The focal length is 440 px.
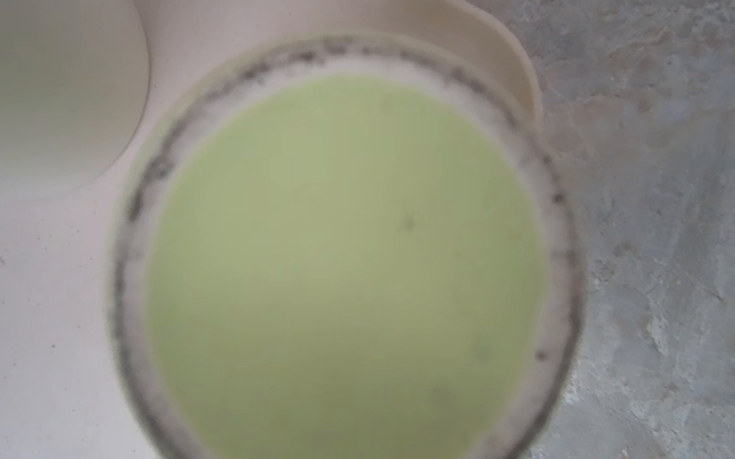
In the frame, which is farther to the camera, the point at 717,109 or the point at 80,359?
the point at 717,109

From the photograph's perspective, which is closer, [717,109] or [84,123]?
[84,123]

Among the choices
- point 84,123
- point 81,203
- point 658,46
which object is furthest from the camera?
point 658,46

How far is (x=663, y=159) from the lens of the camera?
0.172 metres

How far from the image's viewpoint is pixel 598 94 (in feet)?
0.547

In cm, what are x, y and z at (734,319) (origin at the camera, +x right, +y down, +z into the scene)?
(14.5, 3.3, 18.1)

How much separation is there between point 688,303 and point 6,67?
0.224 meters

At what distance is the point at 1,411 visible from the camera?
0.480 ft

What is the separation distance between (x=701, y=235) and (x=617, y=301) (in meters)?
0.041

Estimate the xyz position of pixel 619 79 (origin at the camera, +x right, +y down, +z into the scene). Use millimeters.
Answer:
(93, -52, 167)

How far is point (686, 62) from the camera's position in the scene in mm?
170

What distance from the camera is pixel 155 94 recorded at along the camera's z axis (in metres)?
0.145

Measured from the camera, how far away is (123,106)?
13.1cm

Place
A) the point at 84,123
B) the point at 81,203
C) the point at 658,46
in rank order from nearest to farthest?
the point at 84,123 → the point at 81,203 → the point at 658,46

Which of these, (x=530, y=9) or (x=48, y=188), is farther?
(x=530, y=9)

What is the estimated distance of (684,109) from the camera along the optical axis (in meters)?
0.171

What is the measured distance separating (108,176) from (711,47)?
223 millimetres

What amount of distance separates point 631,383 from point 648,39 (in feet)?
0.402

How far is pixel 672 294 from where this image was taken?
177mm

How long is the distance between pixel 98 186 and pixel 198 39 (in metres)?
0.057

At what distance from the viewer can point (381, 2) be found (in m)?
0.150

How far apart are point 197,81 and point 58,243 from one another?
6.9cm

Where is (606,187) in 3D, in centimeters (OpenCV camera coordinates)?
(9.0, -1.5, 17.0)
